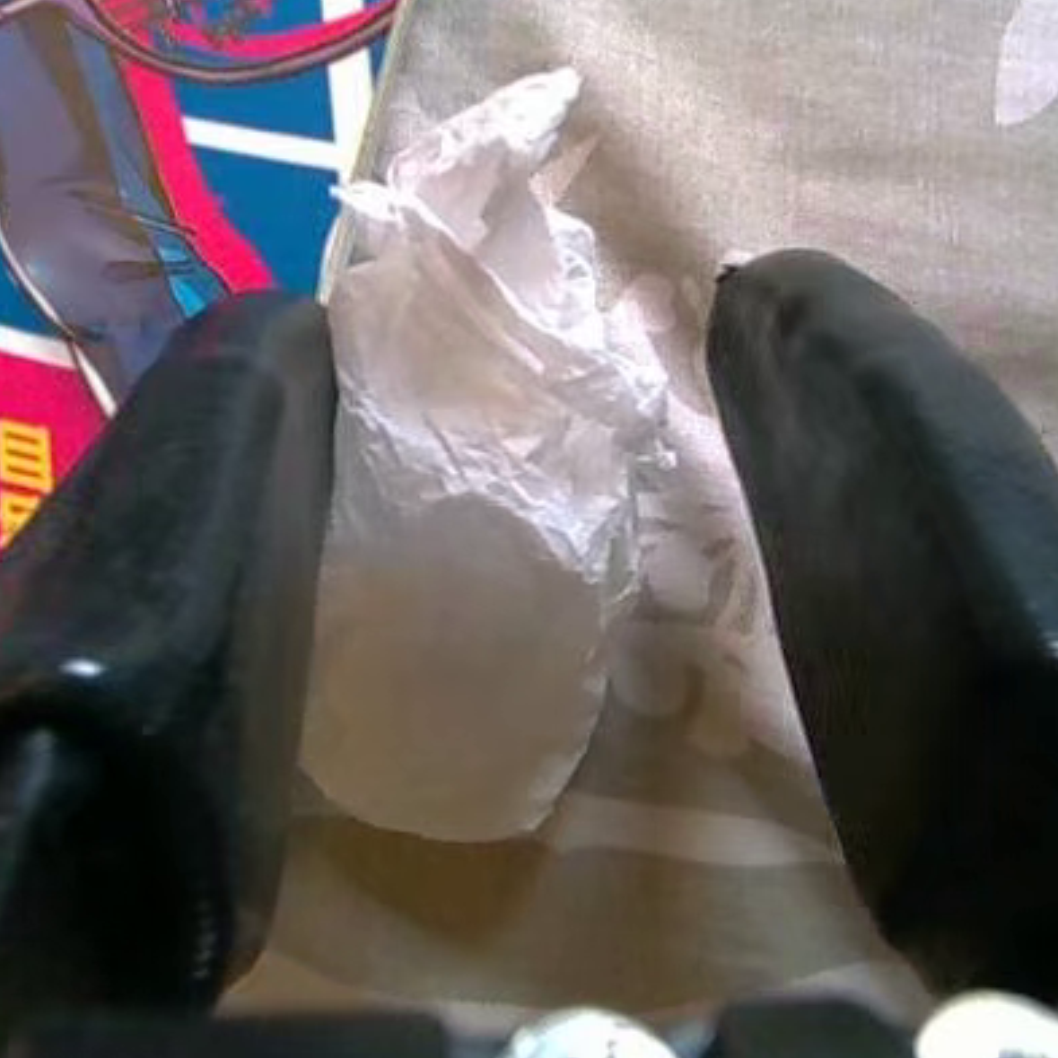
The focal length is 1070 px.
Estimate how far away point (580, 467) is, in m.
0.097
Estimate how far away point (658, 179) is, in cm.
11.6
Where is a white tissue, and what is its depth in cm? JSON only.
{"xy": [499, 432], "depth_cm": 9.5}
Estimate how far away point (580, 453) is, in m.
0.098
